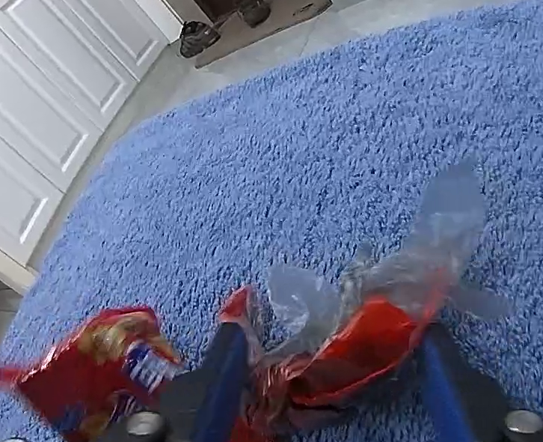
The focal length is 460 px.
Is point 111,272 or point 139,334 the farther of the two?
point 111,272

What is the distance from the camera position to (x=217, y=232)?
8.89 inches

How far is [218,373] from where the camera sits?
0.10m

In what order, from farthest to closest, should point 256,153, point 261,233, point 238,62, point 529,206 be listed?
point 238,62, point 256,153, point 261,233, point 529,206

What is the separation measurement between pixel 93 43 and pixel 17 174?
75.1 cm

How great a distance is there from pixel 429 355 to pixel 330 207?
9.5 centimetres

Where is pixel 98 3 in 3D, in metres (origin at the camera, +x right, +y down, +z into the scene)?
(-0.900, -1.072, 2.011)

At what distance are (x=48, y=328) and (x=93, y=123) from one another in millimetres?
1881

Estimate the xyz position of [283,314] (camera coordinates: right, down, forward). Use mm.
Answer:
(3, 30, 146)

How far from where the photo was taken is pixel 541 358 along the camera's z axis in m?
0.10

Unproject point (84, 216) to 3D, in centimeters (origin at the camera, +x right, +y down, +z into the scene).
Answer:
(-16.2, -0.4, 37.3)

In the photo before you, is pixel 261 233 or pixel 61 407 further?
pixel 261 233

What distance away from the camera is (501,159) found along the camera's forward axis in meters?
0.14

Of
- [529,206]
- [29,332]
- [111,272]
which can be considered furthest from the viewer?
[29,332]

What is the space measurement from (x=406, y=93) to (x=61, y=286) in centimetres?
27.5

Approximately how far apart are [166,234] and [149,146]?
13.0 centimetres

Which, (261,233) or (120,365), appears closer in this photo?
(120,365)

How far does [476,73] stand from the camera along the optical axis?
17.5cm

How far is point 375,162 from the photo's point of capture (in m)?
0.18

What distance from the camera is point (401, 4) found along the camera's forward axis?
128.9 centimetres

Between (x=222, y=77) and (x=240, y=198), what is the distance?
1690mm

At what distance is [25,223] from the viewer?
167.2cm

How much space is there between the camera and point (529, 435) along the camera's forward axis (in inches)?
2.60
